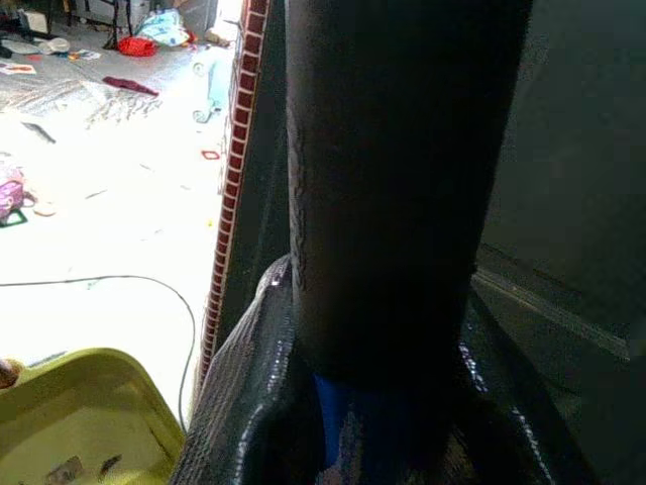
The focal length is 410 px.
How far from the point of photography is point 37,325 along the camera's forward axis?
0.911 meters

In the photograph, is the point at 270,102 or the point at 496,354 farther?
the point at 270,102

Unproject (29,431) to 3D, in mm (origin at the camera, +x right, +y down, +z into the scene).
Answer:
(-331, 218, 462)

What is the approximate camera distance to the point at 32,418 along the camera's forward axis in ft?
1.509

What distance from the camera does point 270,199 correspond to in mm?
483

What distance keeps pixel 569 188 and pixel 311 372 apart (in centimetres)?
37.6

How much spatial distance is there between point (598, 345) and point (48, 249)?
1225 mm

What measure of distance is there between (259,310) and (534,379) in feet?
0.144

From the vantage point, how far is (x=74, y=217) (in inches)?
47.91

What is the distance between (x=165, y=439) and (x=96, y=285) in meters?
0.656

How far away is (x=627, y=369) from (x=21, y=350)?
1042 mm

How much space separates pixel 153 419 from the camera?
1.695 feet

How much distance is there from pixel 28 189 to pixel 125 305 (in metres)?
0.514

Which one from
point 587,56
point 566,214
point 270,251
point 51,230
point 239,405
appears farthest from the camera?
point 51,230

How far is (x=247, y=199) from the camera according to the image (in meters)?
0.482

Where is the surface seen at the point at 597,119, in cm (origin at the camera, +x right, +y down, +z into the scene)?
(22.0, -9.5, 33.0)

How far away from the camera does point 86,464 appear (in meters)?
0.488

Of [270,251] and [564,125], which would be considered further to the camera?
[270,251]

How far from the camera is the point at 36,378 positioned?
1.338 feet

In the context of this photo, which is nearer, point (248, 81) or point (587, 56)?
point (587, 56)

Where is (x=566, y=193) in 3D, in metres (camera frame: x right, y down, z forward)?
(0.216, -0.040, 0.364)

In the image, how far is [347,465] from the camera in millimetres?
65

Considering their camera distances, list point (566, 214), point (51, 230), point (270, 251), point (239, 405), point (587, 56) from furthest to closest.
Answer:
point (51, 230) > point (270, 251) > point (566, 214) > point (587, 56) > point (239, 405)
